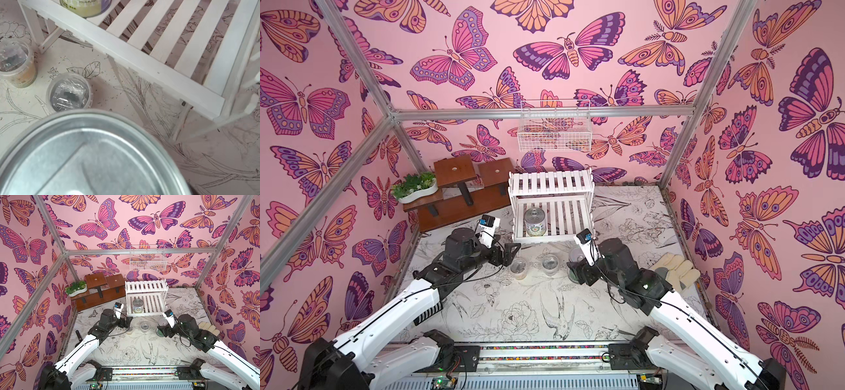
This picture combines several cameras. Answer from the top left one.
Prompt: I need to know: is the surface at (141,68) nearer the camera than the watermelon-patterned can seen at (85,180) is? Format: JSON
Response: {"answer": false}

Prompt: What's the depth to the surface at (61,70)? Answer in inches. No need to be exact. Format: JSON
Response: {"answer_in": 13}

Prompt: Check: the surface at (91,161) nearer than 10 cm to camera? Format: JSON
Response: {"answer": true}

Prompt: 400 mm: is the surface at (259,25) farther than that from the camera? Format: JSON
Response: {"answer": false}

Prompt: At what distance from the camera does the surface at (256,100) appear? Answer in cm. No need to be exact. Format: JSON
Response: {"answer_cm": 18}

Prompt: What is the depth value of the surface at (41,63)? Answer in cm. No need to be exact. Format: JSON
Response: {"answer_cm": 34}

